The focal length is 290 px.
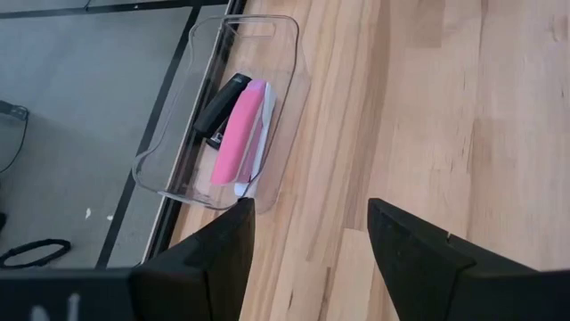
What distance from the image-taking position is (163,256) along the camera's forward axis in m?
0.06

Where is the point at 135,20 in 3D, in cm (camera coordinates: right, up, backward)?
(-109.6, 103.7, -206.8)

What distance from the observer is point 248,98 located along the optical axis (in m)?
0.40

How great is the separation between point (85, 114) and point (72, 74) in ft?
1.41

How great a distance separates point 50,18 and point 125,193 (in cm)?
197.8

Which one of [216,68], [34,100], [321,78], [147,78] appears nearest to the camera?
[321,78]

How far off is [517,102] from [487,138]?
58mm

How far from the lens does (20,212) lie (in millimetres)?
1811

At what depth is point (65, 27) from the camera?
232.1 centimetres

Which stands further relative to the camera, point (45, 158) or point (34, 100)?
point (34, 100)

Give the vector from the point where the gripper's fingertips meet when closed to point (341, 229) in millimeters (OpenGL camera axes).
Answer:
(59, -65, -256)

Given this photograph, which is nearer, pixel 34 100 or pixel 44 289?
pixel 44 289

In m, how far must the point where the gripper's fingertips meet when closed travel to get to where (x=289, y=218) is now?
0.29

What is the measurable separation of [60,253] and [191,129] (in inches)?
67.11

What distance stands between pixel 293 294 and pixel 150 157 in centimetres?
31.2

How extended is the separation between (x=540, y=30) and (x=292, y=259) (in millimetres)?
431

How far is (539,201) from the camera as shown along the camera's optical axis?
0.31 metres

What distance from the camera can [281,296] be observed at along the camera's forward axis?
363 millimetres

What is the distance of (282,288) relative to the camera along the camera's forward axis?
36.5cm

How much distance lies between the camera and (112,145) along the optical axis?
174.9cm

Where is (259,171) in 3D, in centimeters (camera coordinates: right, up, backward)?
(-3.9, -1.2, -41.4)

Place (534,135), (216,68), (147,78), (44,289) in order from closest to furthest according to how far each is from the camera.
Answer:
(44,289) → (534,135) → (216,68) → (147,78)

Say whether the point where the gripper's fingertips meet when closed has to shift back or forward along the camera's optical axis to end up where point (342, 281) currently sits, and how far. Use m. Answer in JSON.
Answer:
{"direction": "forward", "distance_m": 0.237}

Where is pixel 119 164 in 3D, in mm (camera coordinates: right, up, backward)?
(-983, -6, -1683)

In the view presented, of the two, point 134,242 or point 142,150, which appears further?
point 142,150

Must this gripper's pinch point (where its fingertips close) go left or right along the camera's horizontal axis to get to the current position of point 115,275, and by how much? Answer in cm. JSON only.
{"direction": "left", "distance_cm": 3.1}

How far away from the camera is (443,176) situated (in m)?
0.35
